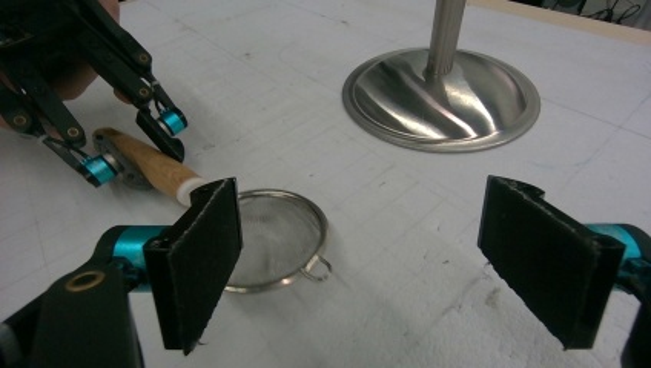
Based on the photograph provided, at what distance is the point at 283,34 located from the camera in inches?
14.60

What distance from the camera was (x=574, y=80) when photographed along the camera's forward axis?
0.26m

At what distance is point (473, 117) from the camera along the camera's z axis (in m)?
0.23

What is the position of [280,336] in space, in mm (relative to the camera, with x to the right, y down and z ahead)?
(-19, 66, 144)

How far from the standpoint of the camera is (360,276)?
0.526 feet

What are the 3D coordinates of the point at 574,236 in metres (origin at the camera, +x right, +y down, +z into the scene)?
(0.051, 0.011, 0.068)

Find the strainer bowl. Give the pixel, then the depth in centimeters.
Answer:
(272, 236), 18.1 centimeters

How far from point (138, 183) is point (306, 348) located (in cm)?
14.8

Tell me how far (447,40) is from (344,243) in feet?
0.53

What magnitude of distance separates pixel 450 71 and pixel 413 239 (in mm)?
151

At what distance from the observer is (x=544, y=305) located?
0.256ft

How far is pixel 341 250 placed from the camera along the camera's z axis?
0.17 metres

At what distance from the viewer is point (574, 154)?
0.20 metres

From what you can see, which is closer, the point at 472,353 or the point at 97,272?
the point at 97,272

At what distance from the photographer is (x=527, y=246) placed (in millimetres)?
83

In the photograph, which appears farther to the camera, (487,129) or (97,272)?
(487,129)

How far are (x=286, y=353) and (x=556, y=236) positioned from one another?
0.11 metres

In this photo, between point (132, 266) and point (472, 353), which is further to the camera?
point (472, 353)
